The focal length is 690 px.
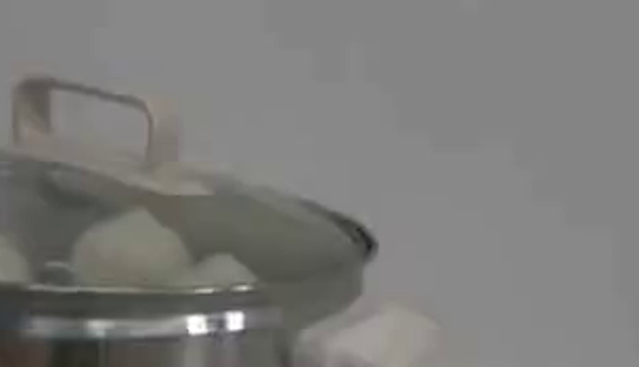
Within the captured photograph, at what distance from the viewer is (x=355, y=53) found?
2.215 ft

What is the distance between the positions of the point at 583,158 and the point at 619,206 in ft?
0.17

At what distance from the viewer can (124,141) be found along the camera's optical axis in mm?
783

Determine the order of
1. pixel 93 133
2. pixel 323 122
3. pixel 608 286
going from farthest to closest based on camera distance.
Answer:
pixel 93 133 → pixel 323 122 → pixel 608 286

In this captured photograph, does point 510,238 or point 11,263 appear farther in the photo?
point 510,238

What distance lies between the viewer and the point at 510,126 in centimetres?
61.5

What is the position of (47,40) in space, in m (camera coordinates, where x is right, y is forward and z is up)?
(-0.296, 0.821, 0.154)

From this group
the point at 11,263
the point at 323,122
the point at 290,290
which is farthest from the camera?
the point at 323,122

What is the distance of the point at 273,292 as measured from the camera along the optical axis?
0.27 meters

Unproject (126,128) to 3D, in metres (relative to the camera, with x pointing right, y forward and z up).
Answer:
(-0.204, 0.784, 0.056)

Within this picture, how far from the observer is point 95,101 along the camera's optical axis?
79.8cm

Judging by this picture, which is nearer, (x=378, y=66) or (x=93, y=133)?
(x=378, y=66)

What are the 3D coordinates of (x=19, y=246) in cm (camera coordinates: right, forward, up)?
(-16.5, 40.5, -3.6)

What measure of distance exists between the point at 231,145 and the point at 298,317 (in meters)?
0.47

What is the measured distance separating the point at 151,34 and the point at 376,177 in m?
0.29

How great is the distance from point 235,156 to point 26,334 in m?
0.51

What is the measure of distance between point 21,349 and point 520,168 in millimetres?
478

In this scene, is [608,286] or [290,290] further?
[608,286]

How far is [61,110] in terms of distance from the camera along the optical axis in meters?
0.82

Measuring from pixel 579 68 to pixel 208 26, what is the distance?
375mm

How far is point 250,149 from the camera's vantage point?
728 mm

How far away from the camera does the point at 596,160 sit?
22.99 inches

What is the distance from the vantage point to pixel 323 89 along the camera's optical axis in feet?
2.27
